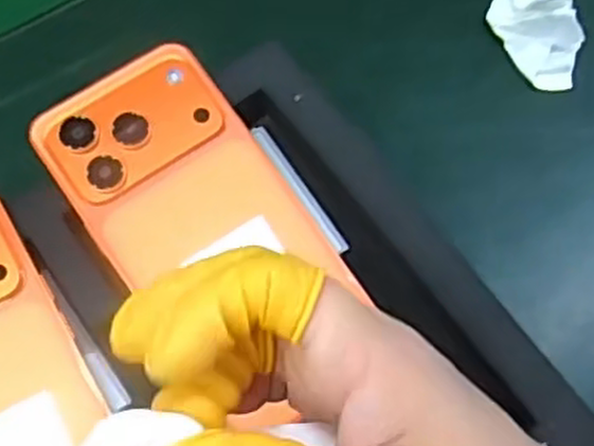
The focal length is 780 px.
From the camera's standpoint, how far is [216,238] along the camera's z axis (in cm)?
32.3

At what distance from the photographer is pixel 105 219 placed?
0.325 m

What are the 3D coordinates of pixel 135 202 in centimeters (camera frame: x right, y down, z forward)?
(-6.5, -0.8, 32.7)

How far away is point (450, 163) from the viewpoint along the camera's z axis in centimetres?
36.1

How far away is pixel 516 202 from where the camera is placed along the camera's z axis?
0.354 m

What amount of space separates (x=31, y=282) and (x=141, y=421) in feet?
0.497

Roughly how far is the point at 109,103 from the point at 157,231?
0.058m

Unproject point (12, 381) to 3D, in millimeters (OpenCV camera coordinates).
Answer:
(-107, 61, 307)

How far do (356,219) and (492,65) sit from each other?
114 millimetres

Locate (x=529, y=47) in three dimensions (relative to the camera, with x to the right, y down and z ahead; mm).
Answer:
(115, -86, 378)

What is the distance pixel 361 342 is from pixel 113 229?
17.5 cm

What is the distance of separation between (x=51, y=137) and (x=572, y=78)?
23.9 centimetres

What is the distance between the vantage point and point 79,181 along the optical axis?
327 millimetres

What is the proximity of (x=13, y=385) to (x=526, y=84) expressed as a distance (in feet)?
0.865

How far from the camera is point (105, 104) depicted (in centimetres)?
33.4

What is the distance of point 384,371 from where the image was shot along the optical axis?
6.77 inches

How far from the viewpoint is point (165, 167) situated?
1.083ft

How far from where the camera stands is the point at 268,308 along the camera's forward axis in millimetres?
181
